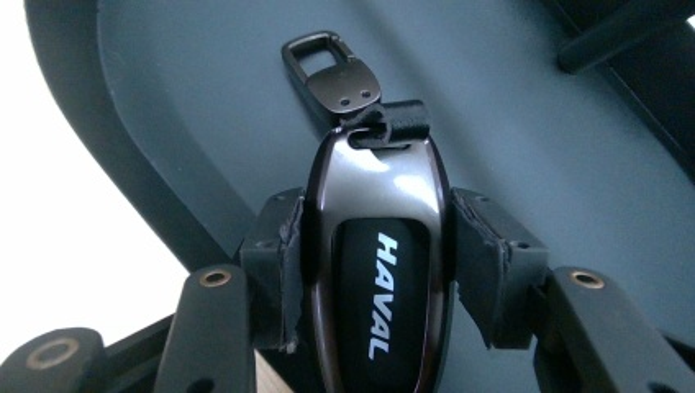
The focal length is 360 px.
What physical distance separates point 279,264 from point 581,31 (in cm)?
13.8

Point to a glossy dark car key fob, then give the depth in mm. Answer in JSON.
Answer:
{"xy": [377, 271], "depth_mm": 87}

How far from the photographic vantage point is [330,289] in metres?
0.09

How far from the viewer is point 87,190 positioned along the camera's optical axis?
13.0 cm

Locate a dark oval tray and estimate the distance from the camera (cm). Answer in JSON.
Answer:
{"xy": [204, 107], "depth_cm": 13.1}

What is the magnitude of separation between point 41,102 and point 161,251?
7.0 cm

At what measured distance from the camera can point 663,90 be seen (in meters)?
0.12

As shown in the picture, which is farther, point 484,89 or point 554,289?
point 484,89

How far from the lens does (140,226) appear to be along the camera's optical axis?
0.427 ft

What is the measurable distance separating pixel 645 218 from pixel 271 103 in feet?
0.48

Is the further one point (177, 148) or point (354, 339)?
point (177, 148)

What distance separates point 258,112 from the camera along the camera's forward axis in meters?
0.13

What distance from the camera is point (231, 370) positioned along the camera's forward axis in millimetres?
48

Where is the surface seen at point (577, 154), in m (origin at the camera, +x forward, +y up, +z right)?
(0.133, 0.016, 0.087)

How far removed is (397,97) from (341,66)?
0.116 ft

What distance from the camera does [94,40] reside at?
12.8 cm

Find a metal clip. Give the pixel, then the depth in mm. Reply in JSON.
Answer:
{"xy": [333, 69], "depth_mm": 103}

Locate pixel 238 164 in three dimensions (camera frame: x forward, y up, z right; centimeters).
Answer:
(13.1, 1.2, -4.0)

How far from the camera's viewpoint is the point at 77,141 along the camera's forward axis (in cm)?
13.0

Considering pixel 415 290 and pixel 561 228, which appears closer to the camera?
pixel 415 290
